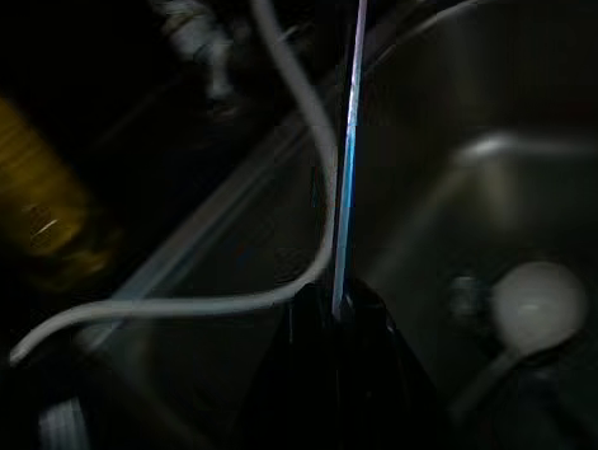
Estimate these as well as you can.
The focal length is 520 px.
[request] Where along the depth axis is the surface at (55, 176), counting from the camera in inches?
[reply] 15.5
[request] Where along the depth axis is the surface at (268, 182), counting from the camera in inches?
[reply] 18.5
[request] Where along the depth axis is the surface at (400, 61), counting from the camera in inches?
[reply] 21.7
[request] Where along the depth axis is the surface at (139, 112), counting from the camera in inches?
[reply] 19.3
[request] Where along the depth axis is the surface at (255, 121), counting from the camera in inches?
[reply] 19.3
[request] Where along the depth axis is the surface at (59, 242), counting from the camera in inches?
[reply] 16.0
[request] Is the surface at (175, 243) at less than 40 inches from the camera?
[reply] Yes.
[request] How far off is the surface at (139, 112) from the surface at (255, 121) in inches?
[reply] 4.4
